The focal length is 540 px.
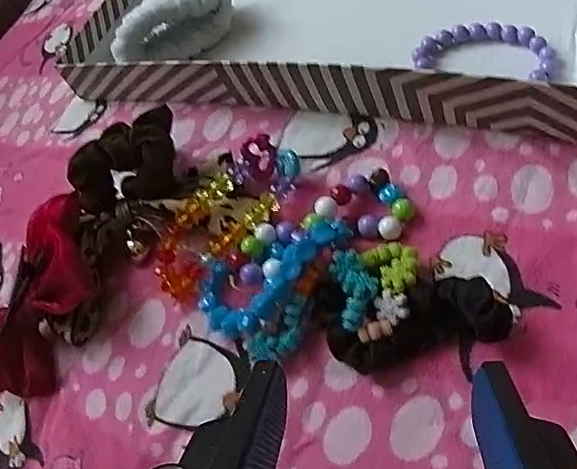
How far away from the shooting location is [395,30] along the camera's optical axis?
28.4 centimetres

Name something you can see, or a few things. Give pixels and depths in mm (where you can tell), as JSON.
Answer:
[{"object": "pale blue fuzzy scrunchie", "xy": [173, 16], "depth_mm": 306}, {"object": "striped box", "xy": [331, 90], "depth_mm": 248}, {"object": "orange bead bracelet", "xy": [175, 250]}, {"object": "brown scrunchie", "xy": [127, 155], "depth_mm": 249}, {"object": "black scrunchie", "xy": [436, 320], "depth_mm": 187}, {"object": "purple bead bracelet", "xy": [488, 47]}]

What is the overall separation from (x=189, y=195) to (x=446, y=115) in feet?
0.411

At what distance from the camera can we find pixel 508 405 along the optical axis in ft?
0.303

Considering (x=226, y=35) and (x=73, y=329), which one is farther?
(x=226, y=35)

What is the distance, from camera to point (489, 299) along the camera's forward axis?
169mm

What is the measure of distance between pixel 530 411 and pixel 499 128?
0.126m

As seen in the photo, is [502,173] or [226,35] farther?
[226,35]

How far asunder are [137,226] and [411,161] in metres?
0.136

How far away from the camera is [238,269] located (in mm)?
222

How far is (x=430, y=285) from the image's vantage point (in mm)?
189

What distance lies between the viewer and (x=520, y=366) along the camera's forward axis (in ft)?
0.572

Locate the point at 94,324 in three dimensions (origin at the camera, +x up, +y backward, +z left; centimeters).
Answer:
(-4.3, -25.0, 9.7)

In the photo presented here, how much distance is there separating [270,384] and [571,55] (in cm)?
22.9

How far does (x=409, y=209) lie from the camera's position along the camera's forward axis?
219mm

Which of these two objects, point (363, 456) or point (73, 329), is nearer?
point (363, 456)

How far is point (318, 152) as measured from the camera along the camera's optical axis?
258 millimetres

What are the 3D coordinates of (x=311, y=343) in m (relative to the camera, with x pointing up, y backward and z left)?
(-0.043, -0.209, -0.009)
